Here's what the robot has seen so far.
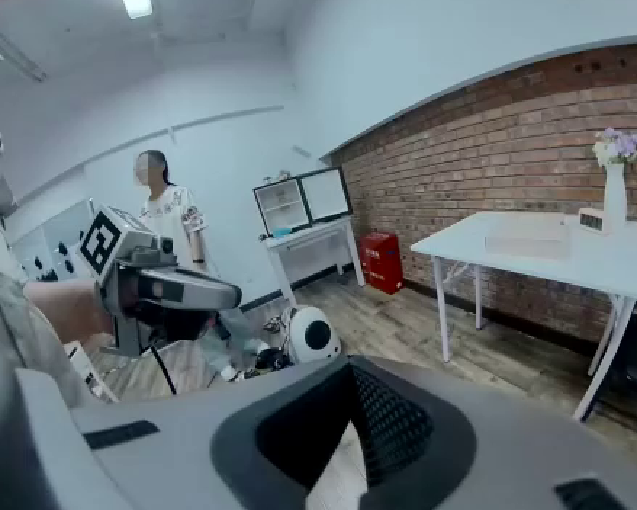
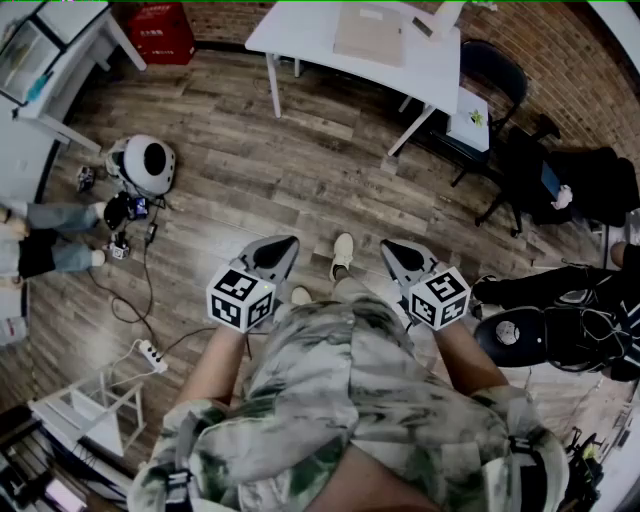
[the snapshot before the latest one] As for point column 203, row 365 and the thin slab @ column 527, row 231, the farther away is point column 203, row 365.
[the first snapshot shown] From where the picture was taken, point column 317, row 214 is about 6.7 ft away.
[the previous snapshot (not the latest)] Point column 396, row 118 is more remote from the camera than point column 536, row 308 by 1.6 ft.
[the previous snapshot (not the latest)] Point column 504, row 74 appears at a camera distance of 2.1 ft.
